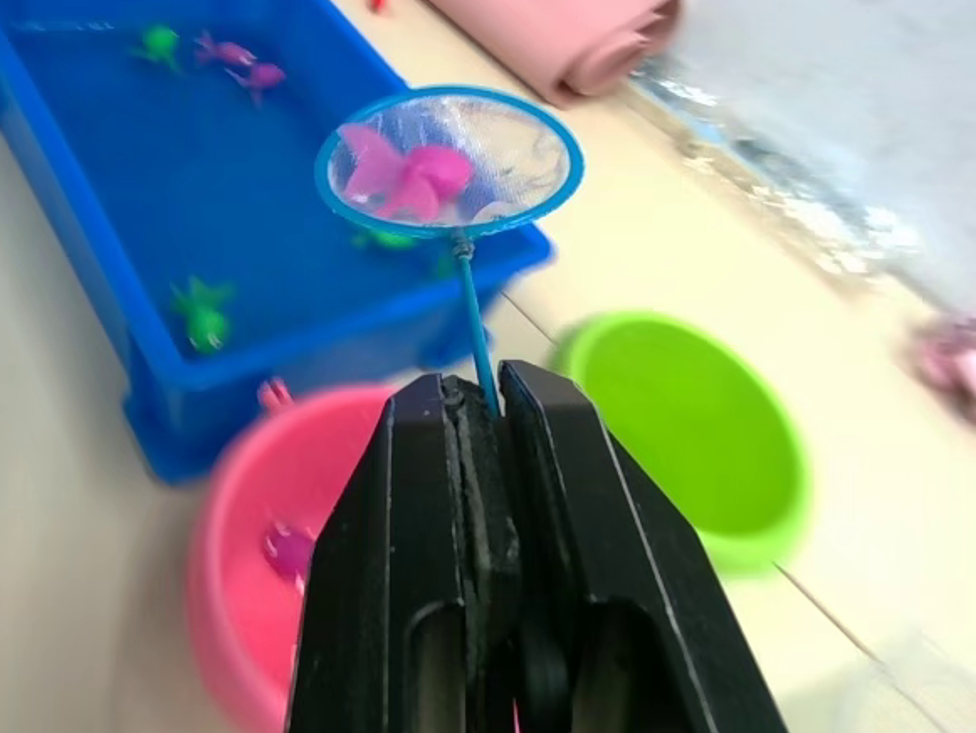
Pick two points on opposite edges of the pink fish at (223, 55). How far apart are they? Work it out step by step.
Real size ≈ 3.4 cm
Edge pixels: (197, 44), (249, 67)
Size in the image = √((249 − 197)² + (67 − 44)²) = 57 px
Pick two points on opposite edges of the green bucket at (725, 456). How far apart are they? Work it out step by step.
Real size ≈ 12.4 cm
Edge pixels: (612, 315), (795, 543)
Size in the image = √((795 − 612)² + (543 − 315)²) = 292 px
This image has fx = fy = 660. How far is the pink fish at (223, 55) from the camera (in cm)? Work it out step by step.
Depth = focal length × real size / size in the image = 660 × 3.4 / 57 = 39.4 cm
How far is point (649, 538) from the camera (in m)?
0.06
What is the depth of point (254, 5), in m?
0.41
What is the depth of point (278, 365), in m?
0.23
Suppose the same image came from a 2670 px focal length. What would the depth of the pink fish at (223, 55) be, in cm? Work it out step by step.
Depth = focal length × real size / size in the image = 2670 × 3.4 / 57 = 159.3 cm
